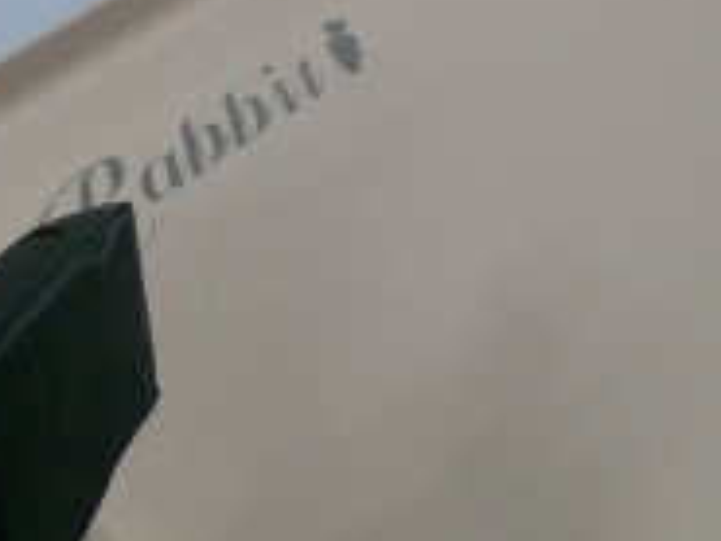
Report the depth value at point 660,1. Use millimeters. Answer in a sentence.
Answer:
The range from the camera to point 660,1 is 229 mm.
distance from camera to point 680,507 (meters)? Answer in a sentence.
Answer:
Seen from the camera, point 680,507 lies at a depth of 0.161 m.
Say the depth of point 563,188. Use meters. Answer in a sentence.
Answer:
The camera sees point 563,188 at a depth of 0.201 m.
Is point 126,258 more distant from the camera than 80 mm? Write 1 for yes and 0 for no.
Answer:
1
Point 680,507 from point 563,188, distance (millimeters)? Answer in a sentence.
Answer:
Going straight from point 680,507 to point 563,188 covers 78 mm.
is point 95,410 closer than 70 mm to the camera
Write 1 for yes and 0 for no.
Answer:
0
